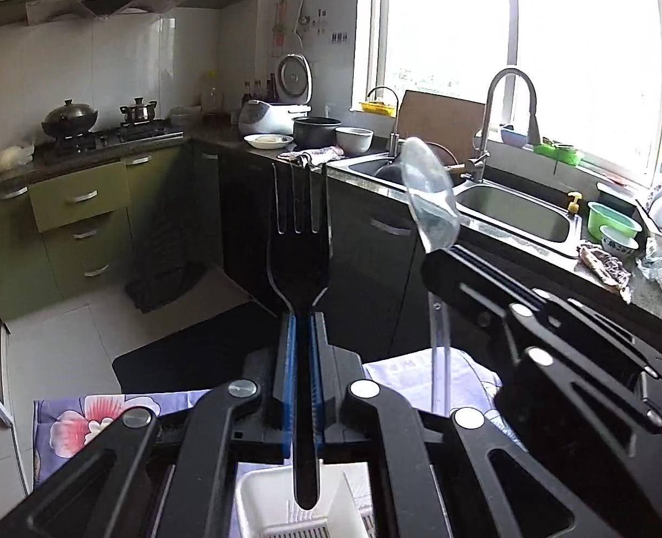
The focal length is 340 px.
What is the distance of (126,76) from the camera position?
153.5cm

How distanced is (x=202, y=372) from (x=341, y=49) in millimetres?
1650

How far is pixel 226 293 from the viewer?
1.772 metres

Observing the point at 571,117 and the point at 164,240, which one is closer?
the point at 571,117

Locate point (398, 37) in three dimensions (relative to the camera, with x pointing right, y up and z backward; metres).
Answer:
(0.359, 1.117, -1.333)

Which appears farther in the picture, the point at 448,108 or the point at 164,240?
the point at 164,240

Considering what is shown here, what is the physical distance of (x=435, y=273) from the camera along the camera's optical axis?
127 mm

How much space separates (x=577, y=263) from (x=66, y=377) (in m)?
1.851

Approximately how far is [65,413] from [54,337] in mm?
1403

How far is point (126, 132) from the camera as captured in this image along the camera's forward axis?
146.9 cm

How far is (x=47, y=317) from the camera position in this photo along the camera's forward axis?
132.2 centimetres

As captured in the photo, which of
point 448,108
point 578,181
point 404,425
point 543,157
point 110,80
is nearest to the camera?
point 404,425

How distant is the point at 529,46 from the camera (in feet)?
3.110

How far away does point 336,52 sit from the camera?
1.437 m

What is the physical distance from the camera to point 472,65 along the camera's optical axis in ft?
3.814

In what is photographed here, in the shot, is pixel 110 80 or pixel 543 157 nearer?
pixel 543 157

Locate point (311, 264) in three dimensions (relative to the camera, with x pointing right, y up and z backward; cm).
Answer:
(-0.8, 0.2, -13.5)

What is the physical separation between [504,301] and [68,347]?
177.4 cm

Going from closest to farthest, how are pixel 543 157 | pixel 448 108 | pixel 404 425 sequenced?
pixel 404 425, pixel 543 157, pixel 448 108

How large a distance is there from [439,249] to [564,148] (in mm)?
1228

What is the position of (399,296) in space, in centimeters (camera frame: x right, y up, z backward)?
(20.1, -8.2, -97.3)

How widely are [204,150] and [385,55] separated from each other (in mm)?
1029

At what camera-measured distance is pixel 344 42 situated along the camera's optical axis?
138.6 cm
